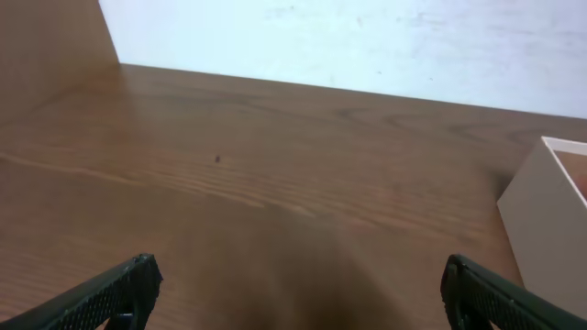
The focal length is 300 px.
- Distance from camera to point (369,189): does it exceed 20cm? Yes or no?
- Yes.
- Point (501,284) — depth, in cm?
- 7.2cm.
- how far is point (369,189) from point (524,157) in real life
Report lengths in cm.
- 26.9cm.
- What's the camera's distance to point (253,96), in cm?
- 57.6cm.
